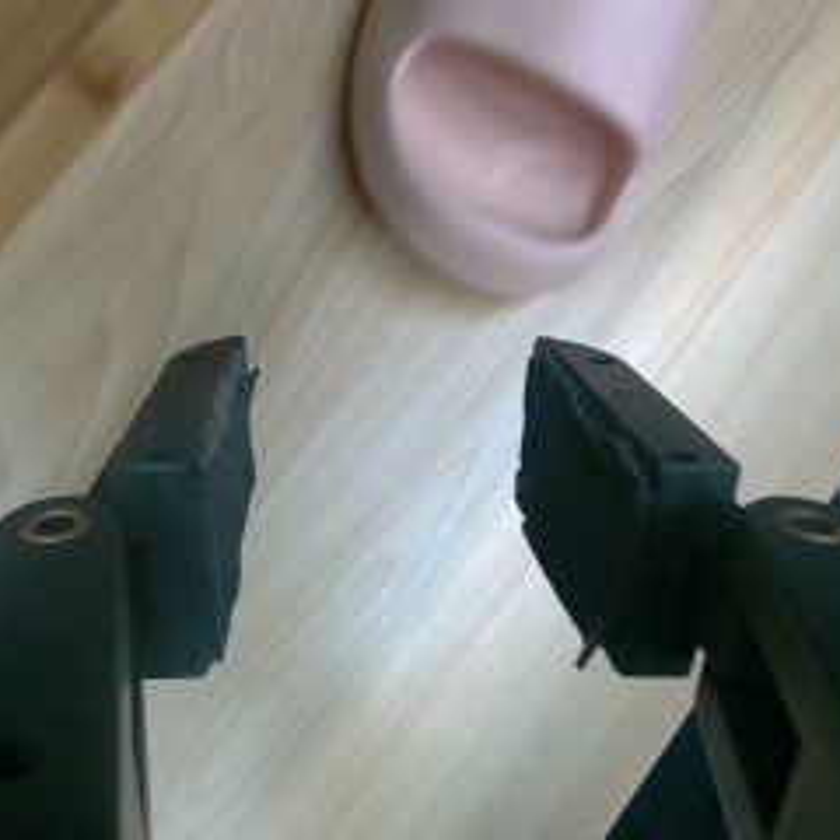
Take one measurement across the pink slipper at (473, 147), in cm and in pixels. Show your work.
Actual size ≈ 9.3 cm
Edges: (355, 147), (645, 147)
Size in the image = 645 - 355 = 290 px
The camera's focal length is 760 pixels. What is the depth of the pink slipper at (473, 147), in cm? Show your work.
Distance from the camera = focal length * actual size / size in the image = 760 * 9.3 / 290 = 24.4 cm
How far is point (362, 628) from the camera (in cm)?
26.9
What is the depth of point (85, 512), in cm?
7.8
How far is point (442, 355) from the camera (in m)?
0.277
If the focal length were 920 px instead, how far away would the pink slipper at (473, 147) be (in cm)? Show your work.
Distance from the camera = focal length * actual size / size in the image = 920 * 9.3 / 290 = 29.5 cm
